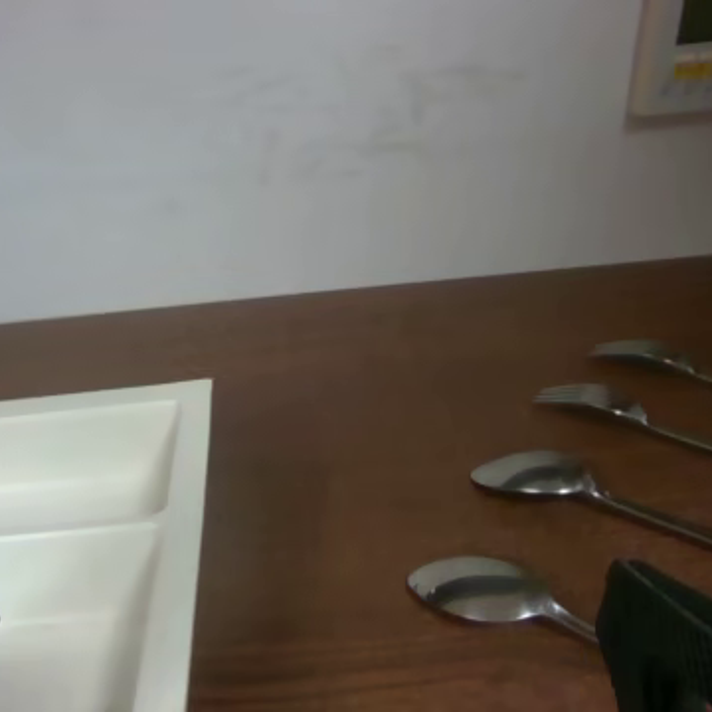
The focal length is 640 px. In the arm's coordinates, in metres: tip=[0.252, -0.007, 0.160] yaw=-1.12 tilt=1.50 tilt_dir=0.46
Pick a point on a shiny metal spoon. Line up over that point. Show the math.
Shiny metal spoon: at (481, 590)
Where the gripper would land: below the image
Gap right in the image: about 0.076 m
Gap up in the image: about 0.150 m
Image right, in the arm's axes = (cos(yaw), sin(yaw)) = (cos(-1.12), sin(-1.12)) = (0.436, -0.900)
Image up, in the arm's axes = (-sin(yaw), cos(yaw)) = (0.900, 0.436)
Move = gap right * image right + gap up * image up = 0.076 * (0.436, -0.900) + 0.150 * (0.900, 0.436) = (0.168, -0.003) m
Target = tip + move = (0.252, -0.007) + (0.168, -0.003) = (0.420, -0.010) m
Length of the move = sqrt(0.168^2 + (-0.003)^2) = 0.168 m
Already lined up (within 0.02 m)? 0.168 >= 0.02, so no
